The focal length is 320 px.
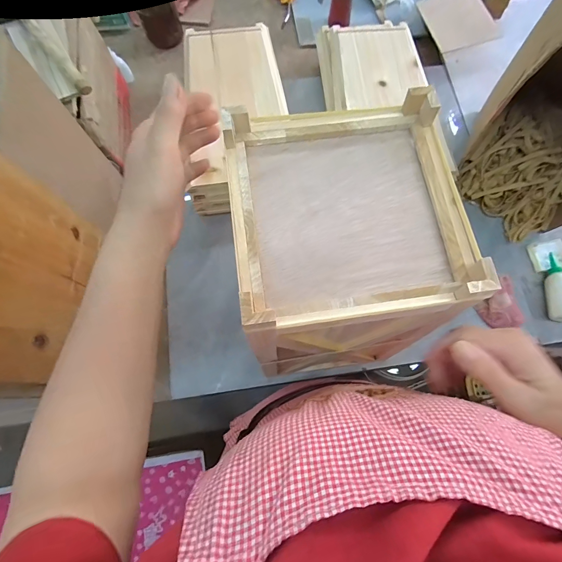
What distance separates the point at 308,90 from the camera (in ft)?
2.865

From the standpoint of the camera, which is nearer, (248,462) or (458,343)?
(248,462)

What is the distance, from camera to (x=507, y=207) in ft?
2.403

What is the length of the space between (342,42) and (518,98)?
1.361ft

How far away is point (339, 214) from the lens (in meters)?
0.312

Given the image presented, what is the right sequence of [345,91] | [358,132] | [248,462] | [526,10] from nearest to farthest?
[248,462] → [358,132] → [345,91] → [526,10]

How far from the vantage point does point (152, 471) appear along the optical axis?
0.846 m

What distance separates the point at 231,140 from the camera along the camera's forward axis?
32.0 cm

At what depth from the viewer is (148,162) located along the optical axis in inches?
10.34

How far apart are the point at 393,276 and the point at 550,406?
6.17 inches

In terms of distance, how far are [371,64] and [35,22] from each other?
26.61 inches

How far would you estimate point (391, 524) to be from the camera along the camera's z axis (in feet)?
0.475

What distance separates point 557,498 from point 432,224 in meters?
0.226

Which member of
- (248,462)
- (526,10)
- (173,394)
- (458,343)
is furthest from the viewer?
(526,10)

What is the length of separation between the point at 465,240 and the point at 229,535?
28.4 cm

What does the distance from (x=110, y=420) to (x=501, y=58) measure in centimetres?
116.3

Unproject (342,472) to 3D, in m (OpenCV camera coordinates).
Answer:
(0.036, 0.110, 0.177)

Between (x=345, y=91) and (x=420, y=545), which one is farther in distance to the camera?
(x=345, y=91)

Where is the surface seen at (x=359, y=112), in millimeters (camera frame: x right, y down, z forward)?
(83, -174, 337)

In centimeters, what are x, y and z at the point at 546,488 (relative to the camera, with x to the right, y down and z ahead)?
(14.7, 11.5, 16.2)

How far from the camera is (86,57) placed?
709mm

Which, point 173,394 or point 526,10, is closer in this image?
point 173,394

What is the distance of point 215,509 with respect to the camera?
0.174 metres
